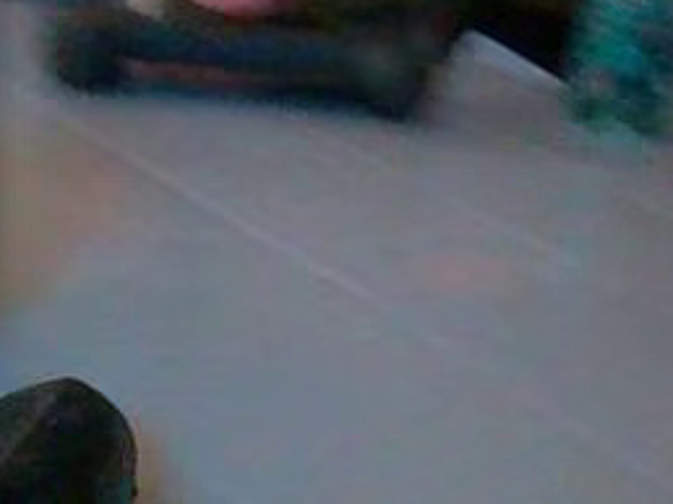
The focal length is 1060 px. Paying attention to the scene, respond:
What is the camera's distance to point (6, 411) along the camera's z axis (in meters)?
0.090

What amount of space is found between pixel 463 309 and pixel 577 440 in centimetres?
7.8

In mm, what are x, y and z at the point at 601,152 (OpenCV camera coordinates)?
(135, -50, 542)

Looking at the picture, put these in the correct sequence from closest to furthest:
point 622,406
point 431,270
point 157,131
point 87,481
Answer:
point 87,481 < point 622,406 < point 431,270 < point 157,131

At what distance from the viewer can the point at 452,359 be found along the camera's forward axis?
31.3 cm

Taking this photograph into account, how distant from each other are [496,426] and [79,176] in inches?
7.60

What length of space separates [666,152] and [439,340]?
0.953 feet

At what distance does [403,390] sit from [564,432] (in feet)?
0.151

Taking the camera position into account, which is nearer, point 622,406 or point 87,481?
point 87,481

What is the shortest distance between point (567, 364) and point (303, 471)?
11.1 cm

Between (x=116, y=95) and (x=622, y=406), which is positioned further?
(x=116, y=95)

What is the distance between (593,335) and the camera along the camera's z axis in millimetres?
343

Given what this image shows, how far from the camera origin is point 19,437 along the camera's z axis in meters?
0.084

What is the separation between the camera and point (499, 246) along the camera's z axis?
0.404 m

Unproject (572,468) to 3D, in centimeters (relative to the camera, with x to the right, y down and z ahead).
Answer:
(6.1, 5.6, 26.7)

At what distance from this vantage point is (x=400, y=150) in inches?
19.37

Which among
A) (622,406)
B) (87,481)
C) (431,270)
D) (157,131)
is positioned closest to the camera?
(87,481)

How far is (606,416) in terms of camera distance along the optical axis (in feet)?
0.966

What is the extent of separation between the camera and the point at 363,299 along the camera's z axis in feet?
1.123

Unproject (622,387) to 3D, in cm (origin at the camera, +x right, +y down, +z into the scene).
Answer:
(8.6, 4.1, 31.3)

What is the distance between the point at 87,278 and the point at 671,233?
0.251m

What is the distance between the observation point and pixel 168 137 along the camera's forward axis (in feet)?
1.493
